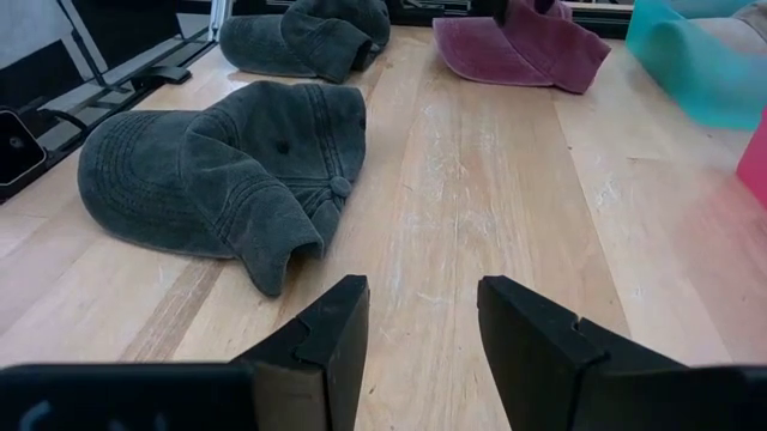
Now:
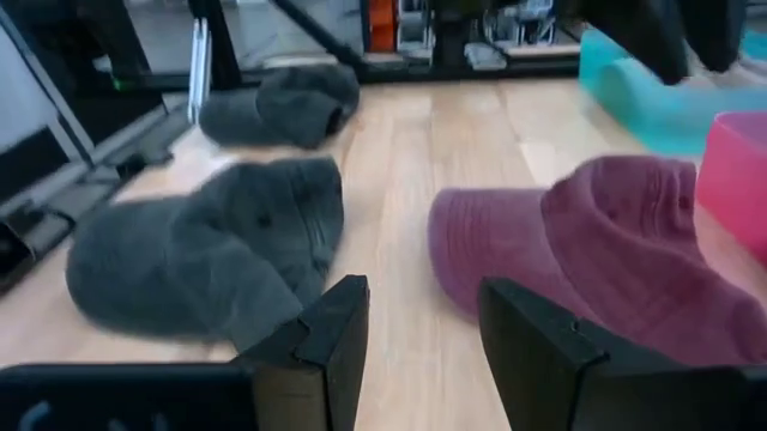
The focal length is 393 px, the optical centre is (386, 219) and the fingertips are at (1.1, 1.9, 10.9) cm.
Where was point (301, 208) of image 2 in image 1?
[321, 138]
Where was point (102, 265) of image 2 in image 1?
[115, 171]
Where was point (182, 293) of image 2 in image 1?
[195, 207]
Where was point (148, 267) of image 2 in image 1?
[161, 177]
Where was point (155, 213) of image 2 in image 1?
[170, 124]
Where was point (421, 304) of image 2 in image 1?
[438, 245]
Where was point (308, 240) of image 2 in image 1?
[326, 170]
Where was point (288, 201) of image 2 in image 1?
[308, 128]
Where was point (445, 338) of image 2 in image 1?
[460, 281]
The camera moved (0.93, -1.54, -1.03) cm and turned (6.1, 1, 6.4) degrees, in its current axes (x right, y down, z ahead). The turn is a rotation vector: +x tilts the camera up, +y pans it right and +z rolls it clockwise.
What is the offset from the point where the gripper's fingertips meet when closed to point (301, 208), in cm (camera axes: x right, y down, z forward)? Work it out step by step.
In image 1: (321, 138)
Lens distortion: small
Without the rotation = (321, 138) rotated by (-6.1, -1, -6.4) degrees = (309, 189)
Shift in y = 189 - 208 = -19 px
Pixels from centre = 189 - 219 = -30 px
Depth = (focal length * move down - pixels from centre * move ahead) / shift = (393 * (-1.54) - (-30) * (-1.03)) / (-19) = (-605.22 - 30.9) / (-19) = -636.12 / (-19) = 33.5 cm
Right of the camera = (x - centre x) * depth / focal length = (301 - 386) * 33.5 / 393 = -7.2 cm
Down from the camera = (y - centre y) * depth / focal length = (208 - 219) * 33.5 / 393 = -0.9 cm
From the fingertips = (right, down, depth) - fingertips = (-7.2, -0.9, 33.5) - (1.1, 1.9, 10.9) = (-8.3, -2.8, 22.6) cm
Between the fingers? no
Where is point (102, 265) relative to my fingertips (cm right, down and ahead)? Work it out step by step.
In image 1: (115, 171)
Lens distortion: small
Without the rotation = (115, 171) rotated by (-6.1, -1, -6.4) degrees = (104, 244)
Shift in y = 244 - 265 = -21 px
Pixels from centre = 244 - 219 = 25 px
Depth = (focal length * move down - pixels from centre * move ahead) / shift = (393 * (-1.54) - 25 * (-1.03)) / (-21) = (-605.22 - (-25.75)) / (-21) = -579.47 / (-21) = 27.6 cm
Right of the camera ≈ -20.2 cm
Down from the camera ≈ 3.2 cm
From the fingertips = (right, down, depth) - fingertips = (-20.2, 3.2, 27.6) - (1.1, 1.9, 10.9) = (-21.3, 1.3, 16.7) cm
Between the fingers? no
